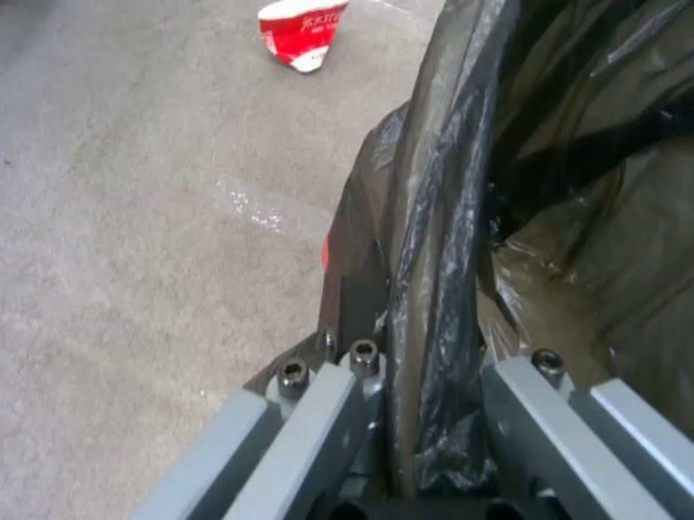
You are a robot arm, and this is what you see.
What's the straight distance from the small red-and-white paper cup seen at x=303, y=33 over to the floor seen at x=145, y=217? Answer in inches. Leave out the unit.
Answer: 12.3
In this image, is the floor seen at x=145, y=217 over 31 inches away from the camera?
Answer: No
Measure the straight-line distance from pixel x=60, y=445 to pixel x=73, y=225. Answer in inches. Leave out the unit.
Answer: 7.5
